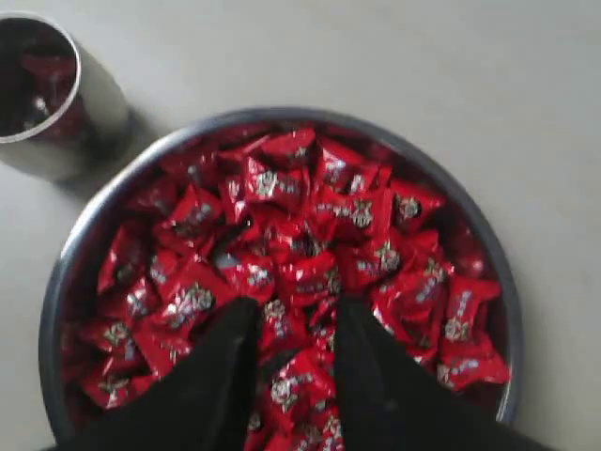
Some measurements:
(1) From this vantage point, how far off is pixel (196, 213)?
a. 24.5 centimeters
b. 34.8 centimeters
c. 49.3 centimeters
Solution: a
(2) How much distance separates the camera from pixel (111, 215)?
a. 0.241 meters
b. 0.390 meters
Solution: a
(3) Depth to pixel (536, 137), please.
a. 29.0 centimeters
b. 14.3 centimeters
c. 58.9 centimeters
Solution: a
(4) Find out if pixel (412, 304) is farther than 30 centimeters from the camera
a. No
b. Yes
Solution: a
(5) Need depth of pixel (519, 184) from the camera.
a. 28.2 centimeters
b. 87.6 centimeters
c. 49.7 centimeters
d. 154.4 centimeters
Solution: a
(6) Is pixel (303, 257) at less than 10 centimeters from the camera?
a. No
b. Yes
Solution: a
